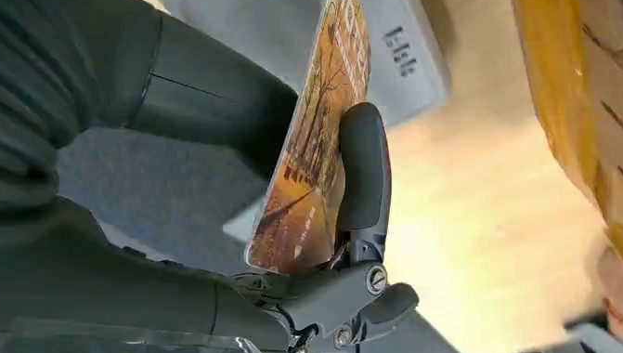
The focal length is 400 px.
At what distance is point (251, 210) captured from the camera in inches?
52.70

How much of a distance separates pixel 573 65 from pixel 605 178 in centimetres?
4.5

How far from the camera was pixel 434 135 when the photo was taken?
0.235 meters

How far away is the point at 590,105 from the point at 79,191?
1418 mm

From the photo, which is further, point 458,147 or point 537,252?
point 537,252

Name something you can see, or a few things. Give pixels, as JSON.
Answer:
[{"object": "card", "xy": [317, 150]}]

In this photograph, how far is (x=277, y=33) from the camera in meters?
0.162

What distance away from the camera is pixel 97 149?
1.175m

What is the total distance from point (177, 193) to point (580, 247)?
46.60 inches

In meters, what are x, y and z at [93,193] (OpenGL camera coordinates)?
(-0.685, -0.056, -1.299)

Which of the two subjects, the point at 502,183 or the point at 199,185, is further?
the point at 199,185

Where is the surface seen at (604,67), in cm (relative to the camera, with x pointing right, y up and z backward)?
(8.5, 3.2, -11.2)

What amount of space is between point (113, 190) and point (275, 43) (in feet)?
4.216

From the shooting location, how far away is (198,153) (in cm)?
119.7

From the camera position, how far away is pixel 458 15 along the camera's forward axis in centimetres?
18.6

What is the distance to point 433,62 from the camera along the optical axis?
0.173m

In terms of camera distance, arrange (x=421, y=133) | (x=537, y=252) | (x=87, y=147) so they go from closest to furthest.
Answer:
(x=421, y=133) < (x=537, y=252) < (x=87, y=147)

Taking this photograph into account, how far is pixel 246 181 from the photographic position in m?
1.283
